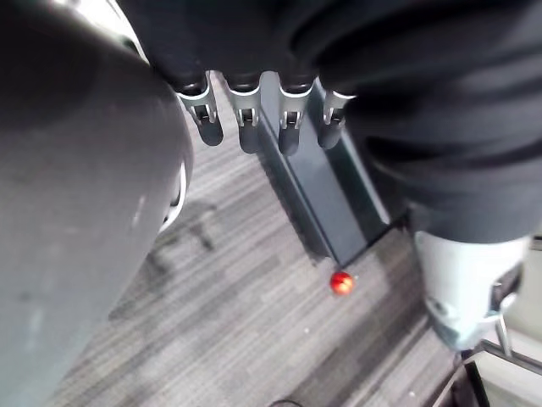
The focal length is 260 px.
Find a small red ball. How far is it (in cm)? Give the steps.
Pixel: (341, 281)
Endpoints: (330, 283), (353, 283)
Apparent size = 353 - 330 = 23 px
Physical size: about 6.1 cm
Depth = focal length * physical size / apparent size = 260 * 6.1 / 23 = 69.0 cm
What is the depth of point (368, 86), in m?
0.061
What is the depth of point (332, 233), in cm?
56.8
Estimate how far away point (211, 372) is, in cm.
60.0
